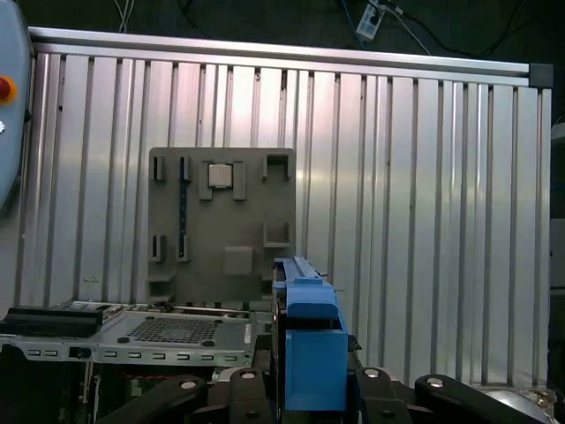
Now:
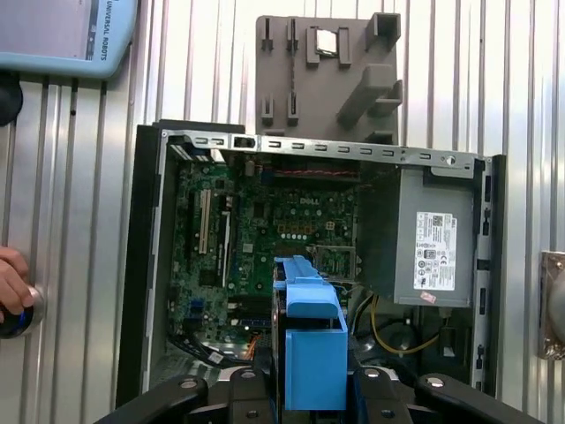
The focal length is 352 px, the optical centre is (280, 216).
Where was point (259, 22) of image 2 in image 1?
[150, 156]
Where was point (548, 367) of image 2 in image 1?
out of view
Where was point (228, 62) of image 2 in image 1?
[121, 197]
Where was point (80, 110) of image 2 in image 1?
out of view
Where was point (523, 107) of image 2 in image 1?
[430, 232]
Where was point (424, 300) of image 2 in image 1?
out of view
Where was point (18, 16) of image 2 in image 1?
out of view
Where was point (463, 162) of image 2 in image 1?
hidden
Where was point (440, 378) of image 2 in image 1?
on the gripper
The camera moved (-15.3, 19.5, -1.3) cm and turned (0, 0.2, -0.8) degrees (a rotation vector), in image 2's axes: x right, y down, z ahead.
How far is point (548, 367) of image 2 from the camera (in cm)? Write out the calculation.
Match in image 1: out of view, so can't triangulate
Depth ~ 52.1 cm
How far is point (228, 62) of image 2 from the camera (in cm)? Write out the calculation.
Match in image 1: (121, 197)
Lens distortion: small
Corrected for the turn = (121, 197) rotated by (0, -0.2, 0.8) degrees = (120, 195)
Disparity in y = 195 - 62 = 133 px
Pixels from centre = 195 - 216 = -21 px
Depth = (focal length * move down - pixels from centre * move ahead) / disparity = (352 * 19.5 - (-21) * (-1.3)) / 133 = (6864 - 27.3) / 133 = 6836.7 / 133 = 51.4 cm
